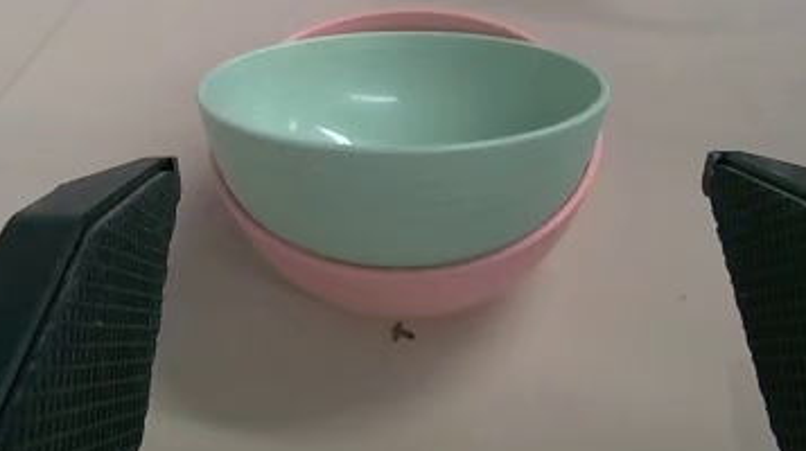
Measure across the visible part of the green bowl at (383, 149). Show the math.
Real size ≈ 11.1 cm
Edges: (213, 149), (592, 149)
Apparent size = 592 − 213 = 379 px
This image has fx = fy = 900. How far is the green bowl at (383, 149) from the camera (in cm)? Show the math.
Depth = focal length × real size / apparent size = 900 × 11.1 / 379 = 26.4 cm
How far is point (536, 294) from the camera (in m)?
0.309
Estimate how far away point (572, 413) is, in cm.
27.5
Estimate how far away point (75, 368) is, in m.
0.070
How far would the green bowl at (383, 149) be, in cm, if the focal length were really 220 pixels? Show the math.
Depth = focal length × real size / apparent size = 220 × 11.1 / 379 = 6.4 cm
